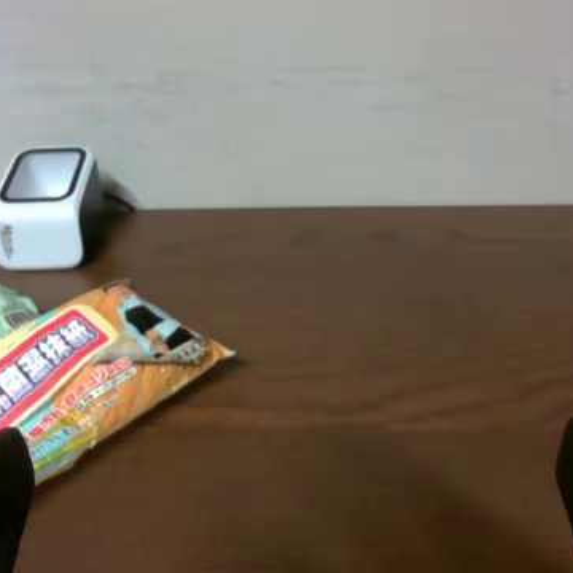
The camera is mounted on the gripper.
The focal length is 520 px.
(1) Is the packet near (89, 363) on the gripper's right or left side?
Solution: Left.
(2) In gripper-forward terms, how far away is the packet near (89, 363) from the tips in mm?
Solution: ~185 mm.
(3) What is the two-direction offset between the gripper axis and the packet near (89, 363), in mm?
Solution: 117 mm to the left, then 98 mm down.
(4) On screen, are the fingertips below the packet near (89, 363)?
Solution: Yes.
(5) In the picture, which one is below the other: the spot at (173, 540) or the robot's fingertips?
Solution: The spot at (173, 540).
